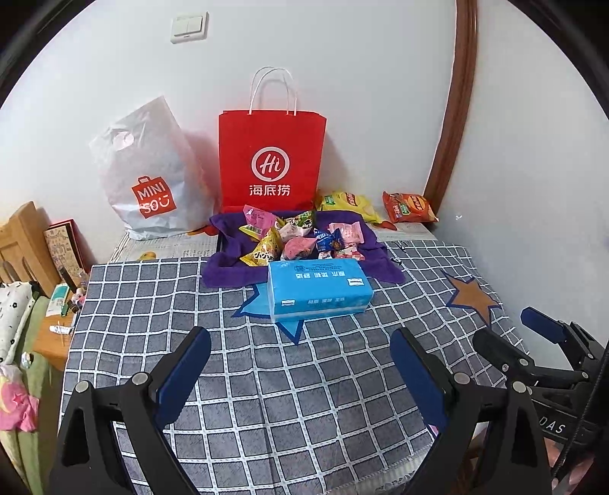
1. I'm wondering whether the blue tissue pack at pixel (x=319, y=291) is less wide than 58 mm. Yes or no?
No.
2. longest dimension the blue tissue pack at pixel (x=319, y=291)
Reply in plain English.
I'd say 157 mm.
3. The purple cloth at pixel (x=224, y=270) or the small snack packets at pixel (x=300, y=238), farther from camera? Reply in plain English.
Farther: the small snack packets
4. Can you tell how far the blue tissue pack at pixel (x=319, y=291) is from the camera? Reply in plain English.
338 mm or so.
